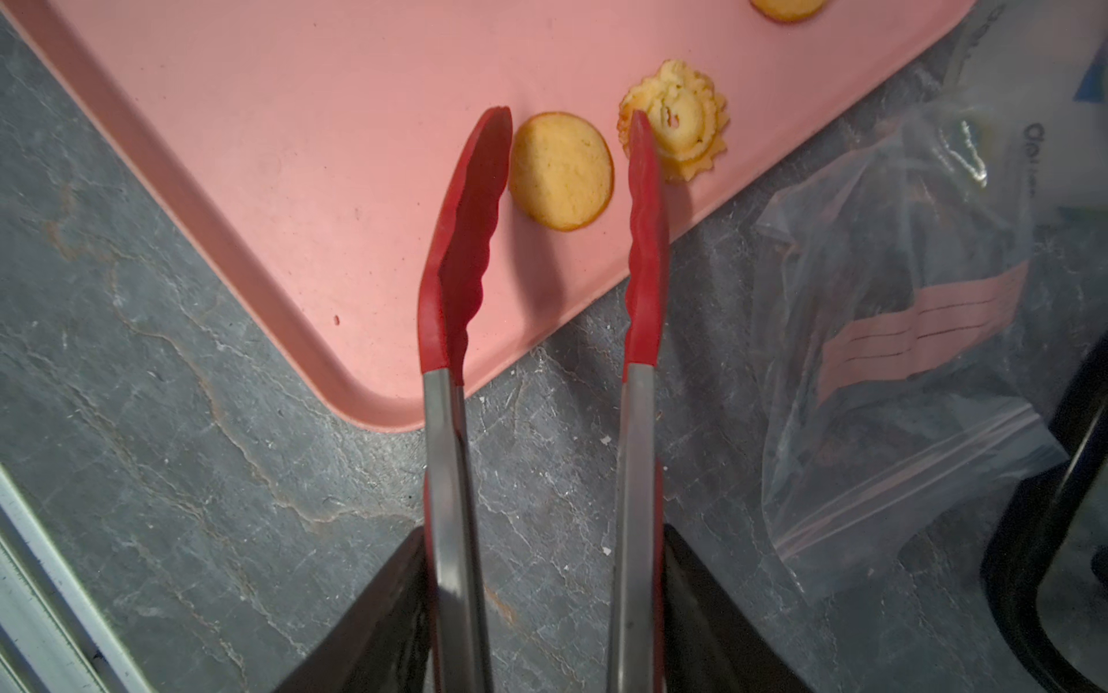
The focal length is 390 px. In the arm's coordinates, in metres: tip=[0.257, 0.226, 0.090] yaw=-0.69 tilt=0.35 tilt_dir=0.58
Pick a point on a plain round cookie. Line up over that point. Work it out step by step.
Plain round cookie: at (560, 177)
Going straight down, the gripper lands at: (528, 432)
Offset right in the picture ≈ 0.011 m
Offset up in the picture ≈ 0.100 m
Picture right, in the arm's axes = (cos(yaw), sin(yaw)) = (cos(-0.69), sin(-0.69)) = (0.771, -0.637)
Picture up, in the arm's axes = (-sin(yaw), cos(yaw)) = (0.637, 0.771)
Move = offset right × picture right + offset up × picture up = 0.011 × (0.771, -0.637) + 0.100 × (0.637, 0.771) = (0.072, 0.070) m
Target = tip + move = (0.257, 0.226) + (0.072, 0.070) = (0.329, 0.296) m
Distance to move = √(0.072² + 0.070²) = 0.100 m
Lined up already (within 0.02 m)? 0.100 ≥ 0.02, so no
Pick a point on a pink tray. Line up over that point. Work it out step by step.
Pink tray: at (290, 116)
Going straight down, the gripper lands at: (528, 432)
Offset right in the picture ≈ -0.090 m
Offset up in the picture ≈ 0.118 m
Picture right, in the arm's axes = (cos(yaw), sin(yaw)) = (cos(-0.69), sin(-0.69)) = (0.771, -0.637)
Picture up, in the arm's axes = (-sin(yaw), cos(yaw)) = (0.637, 0.771)
Move = offset right × picture right + offset up × picture up = -0.090 × (0.771, -0.637) + 0.118 × (0.637, 0.771) = (0.006, 0.148) m
Target = tip + move = (0.257, 0.226) + (0.006, 0.148) = (0.263, 0.374) m
Distance to move = √(0.006² + 0.148²) = 0.148 m
Lined up already (within 0.02 m)? 0.148 ≥ 0.02, so no
